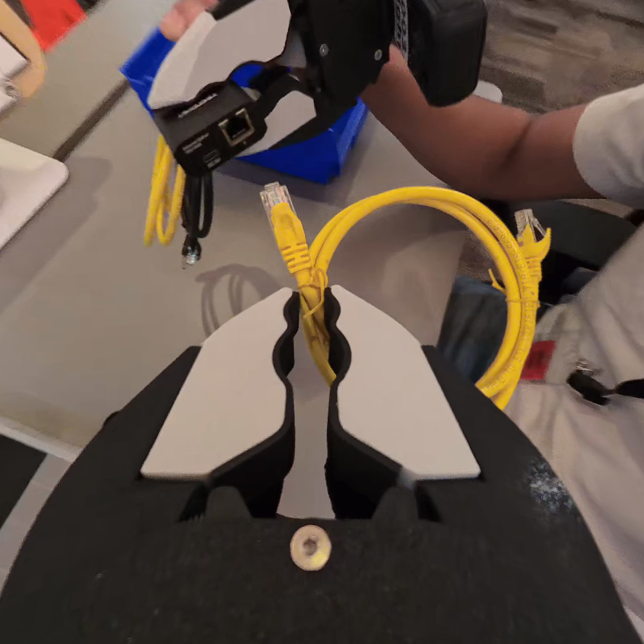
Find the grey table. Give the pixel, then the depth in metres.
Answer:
(48, 306), 0.391 metres

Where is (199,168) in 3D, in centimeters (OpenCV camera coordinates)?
(-6.8, -8.5, 18.0)

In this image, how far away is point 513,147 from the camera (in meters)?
0.384

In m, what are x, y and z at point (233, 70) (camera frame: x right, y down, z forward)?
(-0.050, -0.140, 0.182)

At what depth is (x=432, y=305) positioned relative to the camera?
0.423m

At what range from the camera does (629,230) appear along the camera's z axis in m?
0.477

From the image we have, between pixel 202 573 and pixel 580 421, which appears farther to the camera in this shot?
pixel 580 421

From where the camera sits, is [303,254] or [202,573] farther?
[303,254]

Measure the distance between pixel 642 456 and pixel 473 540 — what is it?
0.343 m

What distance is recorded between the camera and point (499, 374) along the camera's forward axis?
0.163m

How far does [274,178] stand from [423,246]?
0.235 metres

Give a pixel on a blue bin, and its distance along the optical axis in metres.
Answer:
[305,160], 0.440 metres

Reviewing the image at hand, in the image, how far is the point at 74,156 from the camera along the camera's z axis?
475 millimetres

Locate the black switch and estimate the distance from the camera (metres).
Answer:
(215, 129), 0.170 metres

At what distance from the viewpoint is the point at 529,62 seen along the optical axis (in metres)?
1.710

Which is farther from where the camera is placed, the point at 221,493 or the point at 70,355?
the point at 70,355

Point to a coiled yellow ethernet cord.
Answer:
[516,289]

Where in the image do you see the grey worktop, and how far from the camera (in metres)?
[60, 284], 0.402 metres

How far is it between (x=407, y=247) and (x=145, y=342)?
35.1 centimetres

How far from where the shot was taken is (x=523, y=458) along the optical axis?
0.219 ft

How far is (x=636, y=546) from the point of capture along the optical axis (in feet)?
0.925

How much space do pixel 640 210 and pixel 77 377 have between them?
933 millimetres
